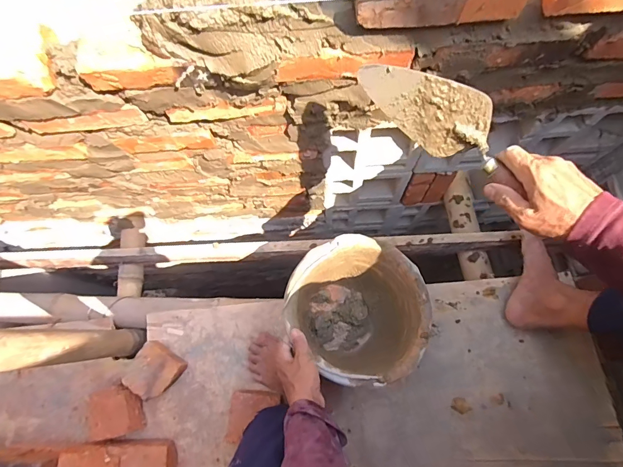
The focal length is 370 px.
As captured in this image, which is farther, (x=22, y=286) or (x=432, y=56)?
(x=22, y=286)

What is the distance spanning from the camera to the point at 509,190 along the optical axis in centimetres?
41.4

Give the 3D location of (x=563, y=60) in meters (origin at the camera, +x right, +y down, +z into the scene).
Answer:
(0.345, -0.237, 0.504)

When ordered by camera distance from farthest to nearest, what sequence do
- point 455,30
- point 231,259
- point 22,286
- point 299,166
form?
point 22,286 > point 231,259 > point 299,166 > point 455,30

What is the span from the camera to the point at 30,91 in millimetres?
512

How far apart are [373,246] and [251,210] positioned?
0.42 meters

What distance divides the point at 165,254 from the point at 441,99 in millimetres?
738

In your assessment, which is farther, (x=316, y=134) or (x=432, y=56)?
(x=316, y=134)

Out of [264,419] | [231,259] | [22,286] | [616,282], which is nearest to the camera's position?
[616,282]

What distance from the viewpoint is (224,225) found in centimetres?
118.2

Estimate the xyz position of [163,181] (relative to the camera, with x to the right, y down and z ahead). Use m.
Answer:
(-0.318, -0.112, 0.789)

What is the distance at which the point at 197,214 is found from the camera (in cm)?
97.1

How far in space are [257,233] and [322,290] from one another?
0.46 m

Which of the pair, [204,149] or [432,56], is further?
[204,149]

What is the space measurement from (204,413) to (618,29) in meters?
0.94

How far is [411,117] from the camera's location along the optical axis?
465 mm

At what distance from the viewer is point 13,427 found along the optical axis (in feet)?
2.71

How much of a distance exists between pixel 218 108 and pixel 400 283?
44.1 cm

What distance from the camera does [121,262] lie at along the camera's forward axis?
96.9 centimetres

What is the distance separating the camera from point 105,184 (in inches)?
31.25

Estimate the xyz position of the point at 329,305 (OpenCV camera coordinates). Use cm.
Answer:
(3.9, 15.3, 78.6)

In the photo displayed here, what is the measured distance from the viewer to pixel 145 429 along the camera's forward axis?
0.78m

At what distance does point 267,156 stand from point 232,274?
52.37 inches
